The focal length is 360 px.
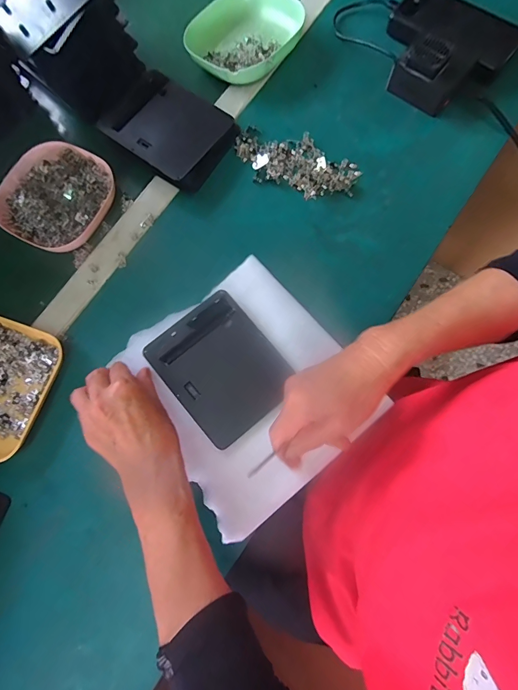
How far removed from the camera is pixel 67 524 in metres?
0.363

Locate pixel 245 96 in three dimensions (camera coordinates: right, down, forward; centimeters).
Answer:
(-1.9, -32.1, 49.2)

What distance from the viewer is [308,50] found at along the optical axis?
1.680 ft

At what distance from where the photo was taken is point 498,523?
0.214 metres

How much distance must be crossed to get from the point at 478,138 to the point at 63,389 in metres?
0.577

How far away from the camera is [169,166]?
0.434 meters

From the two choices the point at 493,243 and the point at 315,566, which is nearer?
the point at 315,566

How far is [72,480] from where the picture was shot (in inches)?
14.81

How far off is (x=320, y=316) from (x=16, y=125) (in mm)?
486

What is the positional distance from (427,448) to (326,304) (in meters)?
0.186

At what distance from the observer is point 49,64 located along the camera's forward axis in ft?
1.478

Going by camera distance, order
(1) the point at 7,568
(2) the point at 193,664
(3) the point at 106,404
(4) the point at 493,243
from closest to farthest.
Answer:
(2) the point at 193,664 → (3) the point at 106,404 → (1) the point at 7,568 → (4) the point at 493,243

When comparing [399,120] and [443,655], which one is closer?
[443,655]

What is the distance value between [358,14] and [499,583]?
2.191 feet

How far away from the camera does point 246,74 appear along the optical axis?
1.559 ft

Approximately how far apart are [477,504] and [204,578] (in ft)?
0.645

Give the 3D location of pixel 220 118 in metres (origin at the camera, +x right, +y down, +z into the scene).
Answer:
(-0.049, -0.275, 0.461)

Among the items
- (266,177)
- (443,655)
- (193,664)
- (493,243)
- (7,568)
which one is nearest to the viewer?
(443,655)

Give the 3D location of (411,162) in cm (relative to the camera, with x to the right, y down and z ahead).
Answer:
(18.4, -22.1, 46.9)

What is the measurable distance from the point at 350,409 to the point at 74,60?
0.530m

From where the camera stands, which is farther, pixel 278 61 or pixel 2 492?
pixel 278 61

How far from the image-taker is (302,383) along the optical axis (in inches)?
11.42

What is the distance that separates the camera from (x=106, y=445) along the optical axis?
30.5 centimetres
